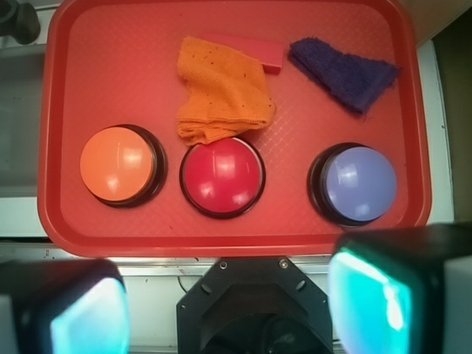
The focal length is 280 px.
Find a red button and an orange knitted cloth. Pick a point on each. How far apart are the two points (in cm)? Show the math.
Red button: at (223, 177), depth ~ 25.9 cm
Orange knitted cloth: at (223, 90), depth ~ 26.0 cm
Gap in the image plane ~ 8.1 cm
Depth gap = 26.0 - 25.9 = 0.1 cm
Total distance = sqrt(gap in the image plane**2 + depth gap**2) = sqrt(8.1**2 + 0.1**2) = 8.1 cm
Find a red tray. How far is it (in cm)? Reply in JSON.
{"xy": [66, 96], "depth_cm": 30.3}
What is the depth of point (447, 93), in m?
0.302
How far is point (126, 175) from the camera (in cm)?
26.3
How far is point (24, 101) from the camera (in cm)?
30.6
